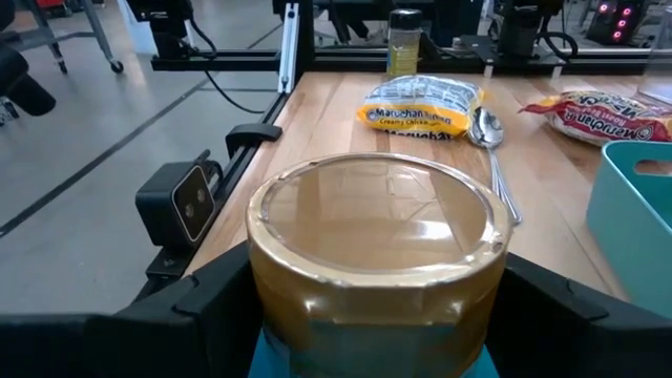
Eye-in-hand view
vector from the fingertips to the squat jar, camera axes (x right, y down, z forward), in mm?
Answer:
[-1, -3, -31]
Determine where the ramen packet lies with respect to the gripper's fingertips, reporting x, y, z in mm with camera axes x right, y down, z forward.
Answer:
[89, -108, 261]
